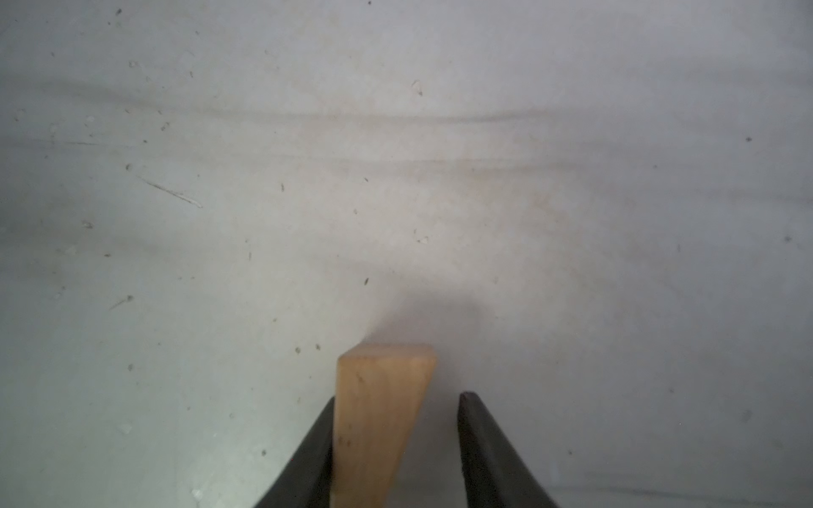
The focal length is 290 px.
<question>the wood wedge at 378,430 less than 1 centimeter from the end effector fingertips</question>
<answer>no</answer>
